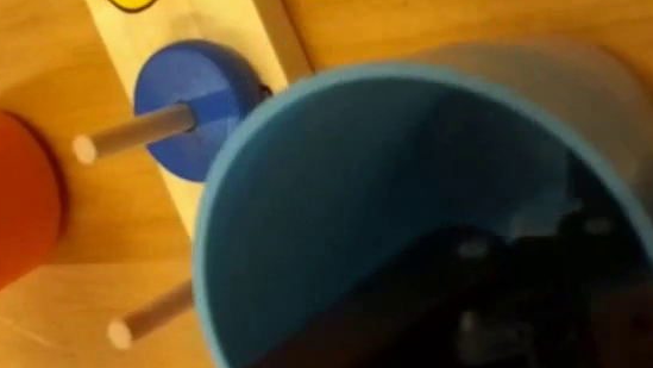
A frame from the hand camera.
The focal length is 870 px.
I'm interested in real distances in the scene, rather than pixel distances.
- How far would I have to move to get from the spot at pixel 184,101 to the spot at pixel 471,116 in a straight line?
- ~3 inches
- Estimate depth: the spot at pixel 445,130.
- ~8 inches
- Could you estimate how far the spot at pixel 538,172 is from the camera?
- ~8 inches
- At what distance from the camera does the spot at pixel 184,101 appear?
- ~9 inches
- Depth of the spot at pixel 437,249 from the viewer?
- ~5 inches
